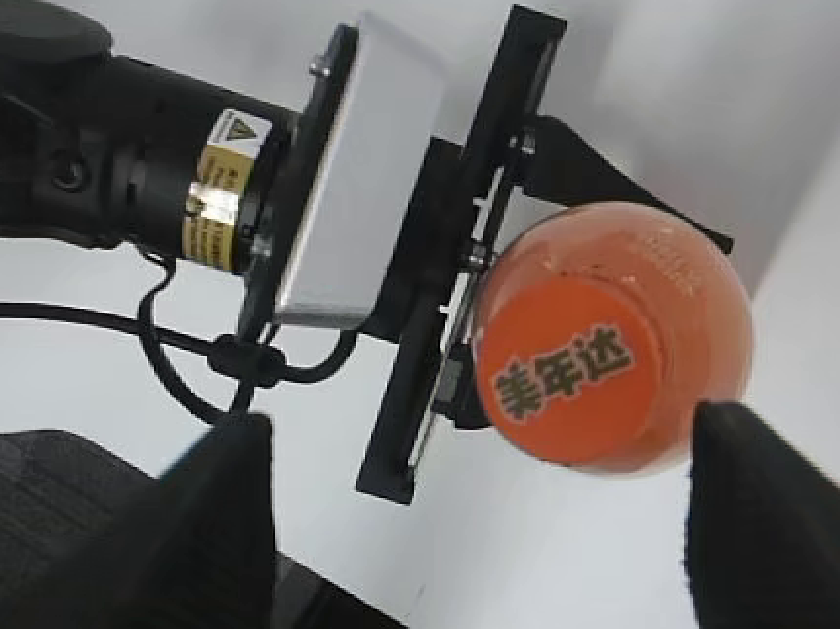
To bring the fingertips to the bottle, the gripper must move 21 millimetres to the right, 5 millimetres up and 34 millimetres forward.
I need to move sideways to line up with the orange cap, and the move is 14 millimetres to the right.
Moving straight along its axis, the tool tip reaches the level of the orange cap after 33 millimetres.
